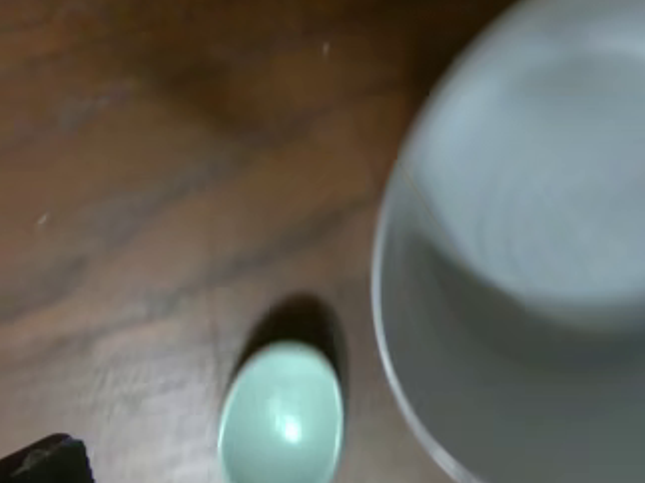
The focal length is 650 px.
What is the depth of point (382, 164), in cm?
15.9
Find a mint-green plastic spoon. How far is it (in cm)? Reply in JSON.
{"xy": [284, 406], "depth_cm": 16.5}
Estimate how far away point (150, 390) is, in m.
0.17
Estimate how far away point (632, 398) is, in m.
0.17
